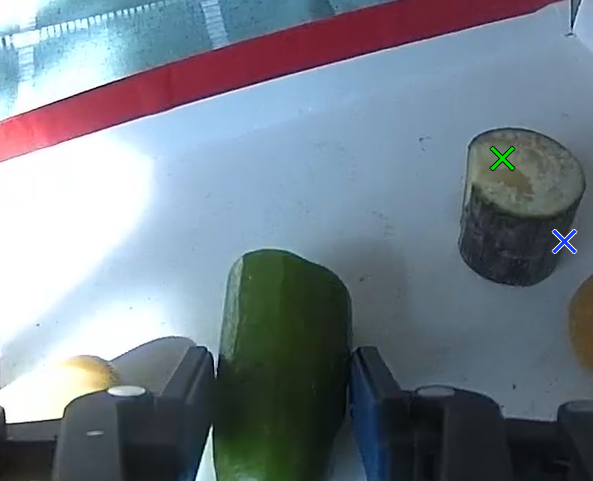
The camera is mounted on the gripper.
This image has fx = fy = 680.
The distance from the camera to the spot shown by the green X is 18.7 centimeters.
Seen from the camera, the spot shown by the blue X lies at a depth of 18.8 centimeters.
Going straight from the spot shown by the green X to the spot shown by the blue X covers 3.1 centimeters.
